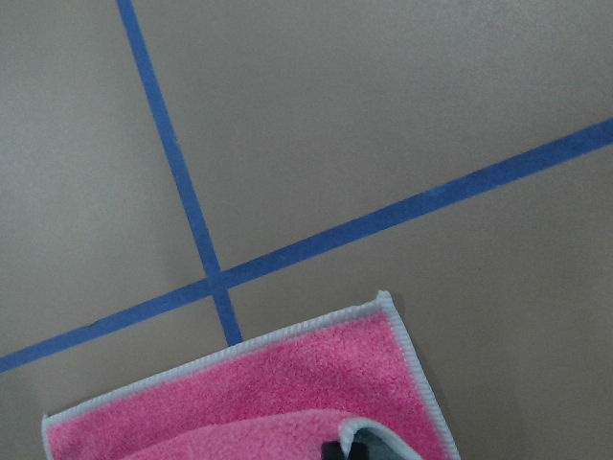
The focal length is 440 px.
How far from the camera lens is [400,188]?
212mm

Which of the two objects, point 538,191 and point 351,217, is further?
point 351,217

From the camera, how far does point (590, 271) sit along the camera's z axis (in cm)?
18.5

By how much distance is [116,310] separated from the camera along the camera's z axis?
0.271m

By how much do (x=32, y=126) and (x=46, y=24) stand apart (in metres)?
0.068

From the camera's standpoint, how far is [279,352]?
0.232 meters

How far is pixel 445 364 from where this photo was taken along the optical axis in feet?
0.672

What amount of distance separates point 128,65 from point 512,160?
0.224 metres

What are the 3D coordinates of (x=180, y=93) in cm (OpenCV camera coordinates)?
(-7.3, -7.8, 25.6)

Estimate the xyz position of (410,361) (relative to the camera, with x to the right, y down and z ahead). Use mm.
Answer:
(49, 63, 209)

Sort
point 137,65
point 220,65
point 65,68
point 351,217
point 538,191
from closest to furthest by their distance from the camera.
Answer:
point 538,191
point 351,217
point 220,65
point 137,65
point 65,68

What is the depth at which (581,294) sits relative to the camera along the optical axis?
186mm

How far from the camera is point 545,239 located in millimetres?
191

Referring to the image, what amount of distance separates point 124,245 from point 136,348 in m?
0.062

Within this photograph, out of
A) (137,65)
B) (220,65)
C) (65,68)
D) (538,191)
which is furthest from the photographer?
(65,68)

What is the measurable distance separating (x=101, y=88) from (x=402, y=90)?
18.8 centimetres

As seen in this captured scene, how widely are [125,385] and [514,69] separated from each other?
10.67 inches

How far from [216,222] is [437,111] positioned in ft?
0.423

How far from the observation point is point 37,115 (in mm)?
295

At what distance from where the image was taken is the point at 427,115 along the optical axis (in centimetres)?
20.8

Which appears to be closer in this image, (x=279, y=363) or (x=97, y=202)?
(x=279, y=363)

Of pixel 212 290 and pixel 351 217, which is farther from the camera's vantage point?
pixel 212 290

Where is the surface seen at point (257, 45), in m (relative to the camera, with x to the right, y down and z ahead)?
(-0.027, -0.099, 0.239)
